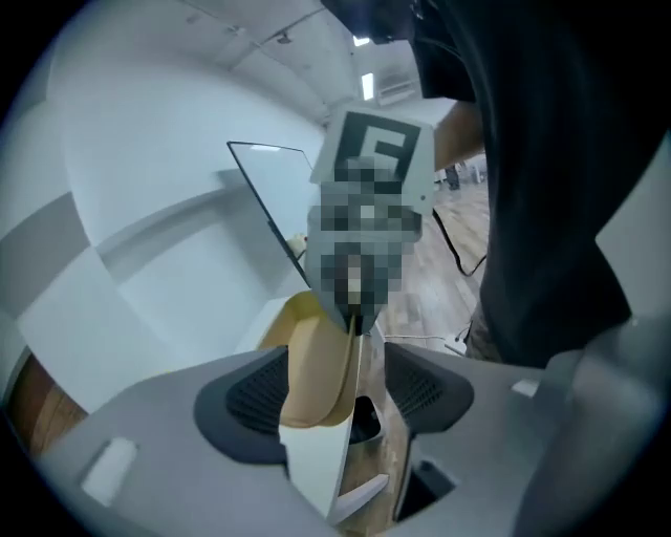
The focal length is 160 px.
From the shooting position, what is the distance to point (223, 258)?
2.892ft

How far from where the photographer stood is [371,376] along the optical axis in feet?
3.185

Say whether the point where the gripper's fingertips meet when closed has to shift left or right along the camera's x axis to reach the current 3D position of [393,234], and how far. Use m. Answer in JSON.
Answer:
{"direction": "right", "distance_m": 0.043}

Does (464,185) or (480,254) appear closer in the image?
(480,254)

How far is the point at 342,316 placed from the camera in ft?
0.502

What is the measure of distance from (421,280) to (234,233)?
1.728 metres

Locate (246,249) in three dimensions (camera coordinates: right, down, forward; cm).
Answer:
(-63.2, -13.3, 105.9)

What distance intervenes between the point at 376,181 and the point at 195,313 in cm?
98.2

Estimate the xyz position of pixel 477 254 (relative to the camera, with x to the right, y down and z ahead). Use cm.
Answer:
(153.3, -14.0, 135.3)

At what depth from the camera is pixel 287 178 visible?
1.198 m

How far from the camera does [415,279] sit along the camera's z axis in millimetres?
1566

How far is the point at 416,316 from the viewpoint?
1233 millimetres

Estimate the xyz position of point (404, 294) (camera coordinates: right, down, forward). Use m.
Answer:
(0.695, 0.267, 1.489)

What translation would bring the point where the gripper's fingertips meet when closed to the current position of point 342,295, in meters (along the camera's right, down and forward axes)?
(0.000, -0.027, 0.040)

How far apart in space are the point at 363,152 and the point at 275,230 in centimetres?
94.9

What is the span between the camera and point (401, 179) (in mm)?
95

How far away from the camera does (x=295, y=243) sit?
100.6 centimetres

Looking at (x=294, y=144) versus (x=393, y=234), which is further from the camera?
(x=294, y=144)

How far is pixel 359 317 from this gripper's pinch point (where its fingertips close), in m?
0.044

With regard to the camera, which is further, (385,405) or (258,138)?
(258,138)

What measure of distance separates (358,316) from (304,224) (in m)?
1.206

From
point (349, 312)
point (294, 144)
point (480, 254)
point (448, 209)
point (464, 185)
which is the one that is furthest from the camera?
point (464, 185)

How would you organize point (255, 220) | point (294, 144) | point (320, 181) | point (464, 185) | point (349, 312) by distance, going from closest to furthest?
1. point (320, 181)
2. point (349, 312)
3. point (255, 220)
4. point (294, 144)
5. point (464, 185)

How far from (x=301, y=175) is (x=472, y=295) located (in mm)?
1934

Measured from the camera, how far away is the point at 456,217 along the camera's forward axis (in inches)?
81.12

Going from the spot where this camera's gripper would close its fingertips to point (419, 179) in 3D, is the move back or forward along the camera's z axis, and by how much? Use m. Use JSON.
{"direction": "back", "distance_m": 0.018}

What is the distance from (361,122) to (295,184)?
1.407 metres
